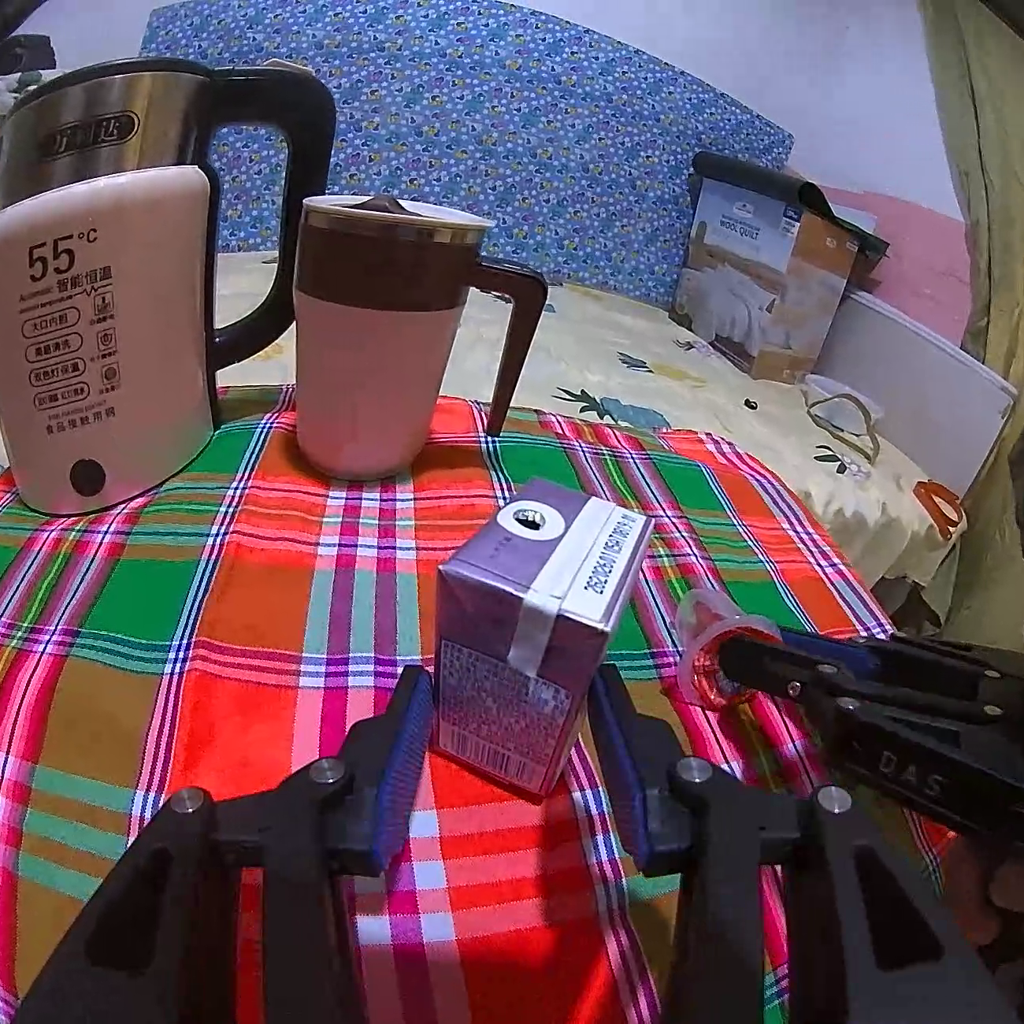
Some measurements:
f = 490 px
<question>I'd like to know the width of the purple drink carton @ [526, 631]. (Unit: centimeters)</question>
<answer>3.8 centimeters</answer>
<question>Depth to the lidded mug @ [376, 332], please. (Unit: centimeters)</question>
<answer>17.7 centimeters</answer>
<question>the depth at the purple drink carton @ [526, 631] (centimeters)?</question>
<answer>10.1 centimeters</answer>
